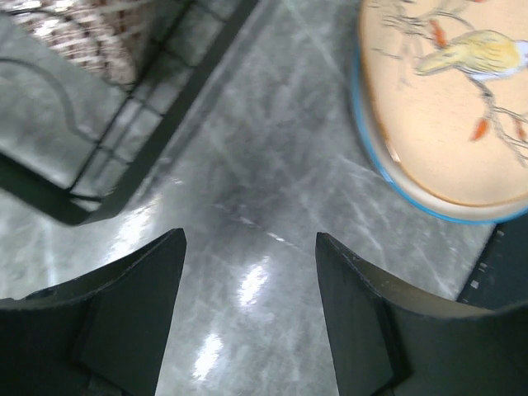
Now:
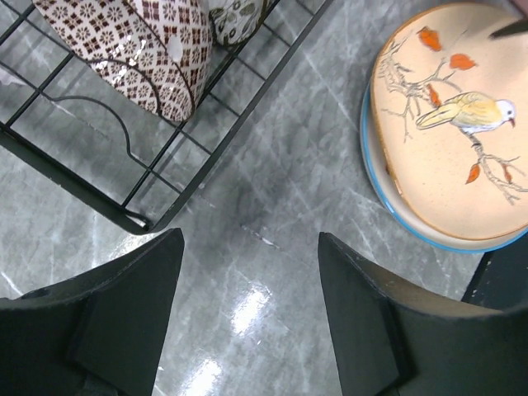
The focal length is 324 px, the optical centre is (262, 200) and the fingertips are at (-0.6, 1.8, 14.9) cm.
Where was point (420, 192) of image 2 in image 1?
[416, 150]
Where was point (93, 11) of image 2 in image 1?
out of view
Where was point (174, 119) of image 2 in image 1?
[124, 81]
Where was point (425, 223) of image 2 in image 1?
[425, 190]
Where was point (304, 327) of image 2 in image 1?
[292, 313]
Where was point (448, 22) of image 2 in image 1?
out of view
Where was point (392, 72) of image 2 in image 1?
[387, 2]
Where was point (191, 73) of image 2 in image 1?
[120, 16]
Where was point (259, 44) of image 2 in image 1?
out of view
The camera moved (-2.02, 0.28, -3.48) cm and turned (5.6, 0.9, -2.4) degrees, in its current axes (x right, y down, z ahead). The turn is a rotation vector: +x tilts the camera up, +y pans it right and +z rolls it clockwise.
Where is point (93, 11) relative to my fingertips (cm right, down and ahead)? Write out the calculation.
Match in image 1: out of view, so can't triangulate
Estimated depth ≈ 21.1 cm
Right of the camera ≈ -11.2 cm
Down from the camera ≈ -12.4 cm
Offset = (right, down, depth) − fingertips = (-11.2, -12.4, 21.1) − (-0.6, 1.8, 14.9) = (-10.6, -14.2, 6.2) cm
Would closing now pinch that exact spot? no
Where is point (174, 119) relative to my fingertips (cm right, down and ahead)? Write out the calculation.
Match in image 1: (124, 81)
Lens distortion: small
Without the rotation = (124, 81) rotated by (-5.6, -0.9, 2.4) degrees = (127, 110)
Parallax in x = 127 − 174 = -47 px
Pixels from centre = 127 − 262 = -135 px
Depth = (focal length × move right − pixels from centre × move ahead) / parallax = (324 × (-2.02) − (-135) × (-3.48)) / (-47) = (-654.48 − 469.8) / (-47) = -1124.28 / (-47) = 23.9 cm
Right of the camera = (x − centre x) × depth / focal length = (174 − 262) × 23.9 / 324 = -6.5 cm
Down from the camera = (y − centre y) × depth / focal length = (119 − 200) × 23.9 / 324 = -6.0 cm
Offset = (right, down, depth) − fingertips = (-6.5, -6.0, 23.9) − (-0.6, 1.8, 14.9) = (-5.9, -7.8, 9.0) cm
Would closing now pinch that exact spot? no
